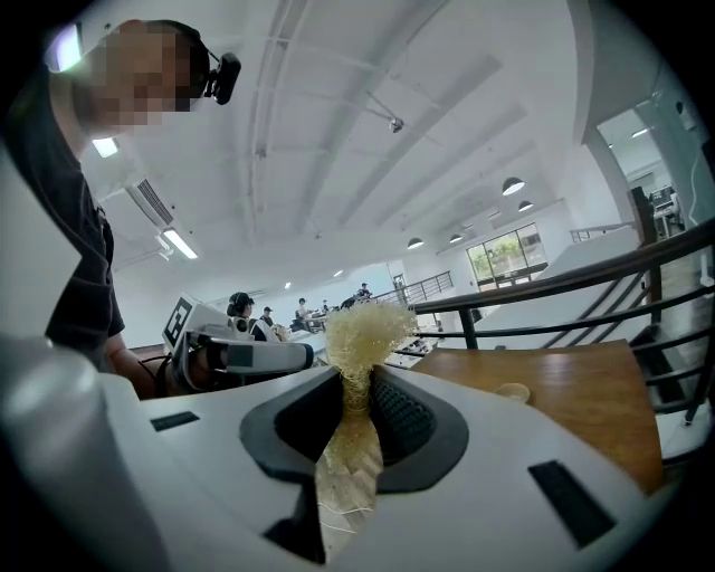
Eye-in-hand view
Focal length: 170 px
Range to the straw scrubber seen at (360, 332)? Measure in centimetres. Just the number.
9.4
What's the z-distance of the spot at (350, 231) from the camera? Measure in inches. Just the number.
218.7
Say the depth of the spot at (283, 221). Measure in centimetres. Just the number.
400.5
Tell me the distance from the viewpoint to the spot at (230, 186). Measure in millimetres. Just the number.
2216
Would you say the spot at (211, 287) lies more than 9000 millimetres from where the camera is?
no
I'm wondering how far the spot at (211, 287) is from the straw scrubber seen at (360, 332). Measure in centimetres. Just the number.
557.9
